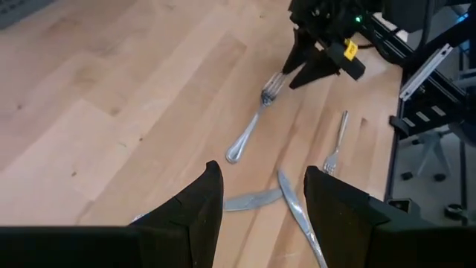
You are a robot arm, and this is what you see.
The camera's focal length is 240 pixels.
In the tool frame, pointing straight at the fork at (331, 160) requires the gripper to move down.
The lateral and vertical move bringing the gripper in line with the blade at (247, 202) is 0.0 in left and 6.2 in down.
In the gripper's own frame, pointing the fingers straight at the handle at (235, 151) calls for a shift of 0.7 in left and 3.7 in down.
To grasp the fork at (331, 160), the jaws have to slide right.
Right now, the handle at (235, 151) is 10.5 in from the gripper tips.
